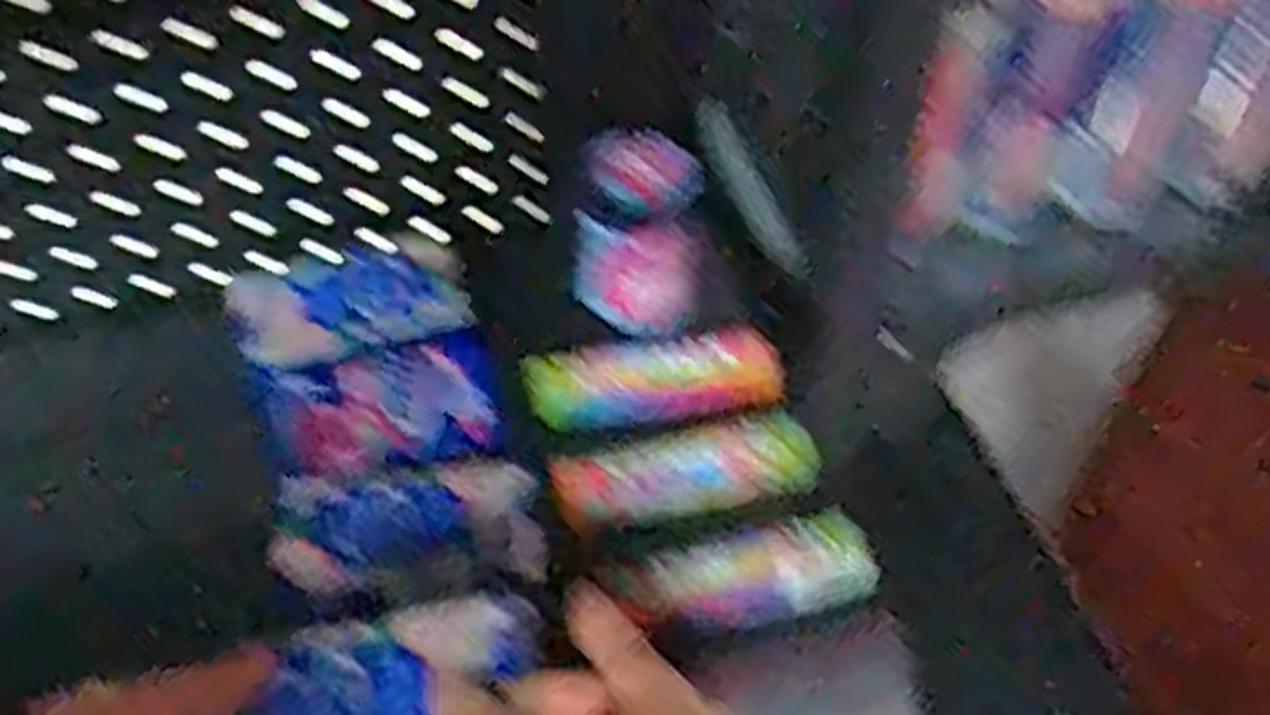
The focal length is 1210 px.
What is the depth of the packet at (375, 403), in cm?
50.5
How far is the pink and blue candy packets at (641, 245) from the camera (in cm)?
52.3
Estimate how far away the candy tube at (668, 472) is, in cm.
48.8
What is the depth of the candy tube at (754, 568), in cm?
46.1
